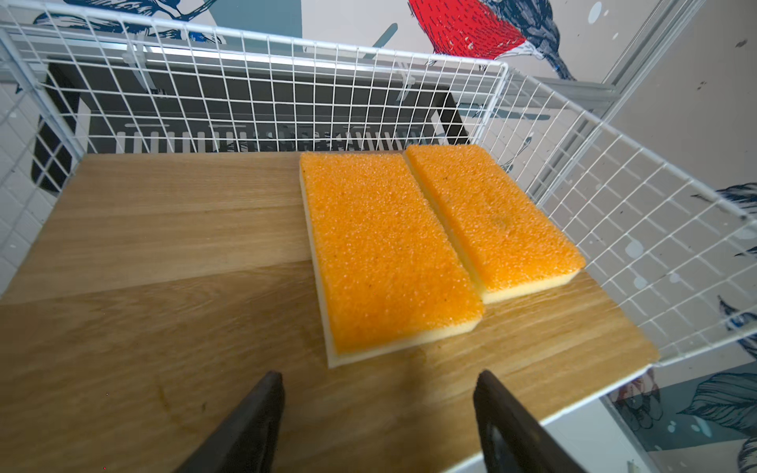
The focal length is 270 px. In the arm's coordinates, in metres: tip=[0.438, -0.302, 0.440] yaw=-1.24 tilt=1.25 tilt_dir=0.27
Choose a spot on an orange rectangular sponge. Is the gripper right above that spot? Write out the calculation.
Orange rectangular sponge: at (398, 298)
Where the gripper would land: (367, 397)
Gap right in the image: about 0.009 m
Gap up in the image: about 0.030 m
Image right, in the arm's axes = (cos(yaw), sin(yaw)) = (cos(-1.24), sin(-1.24)) = (0.325, -0.946)
Image up, in the arm's axes = (-sin(yaw), cos(yaw)) = (0.946, 0.325)
Move = gap right * image right + gap up * image up = 0.009 * (0.325, -0.946) + 0.030 * (0.946, 0.325) = (0.031, 0.001) m
Goal = tip + move = (0.438, -0.302) + (0.031, 0.001) = (0.469, -0.301) m
Distance to move = sqrt(0.031^2 + 0.001^2) = 0.031 m
Lined up (within 0.02 m)? 0.031 >= 0.02, so no
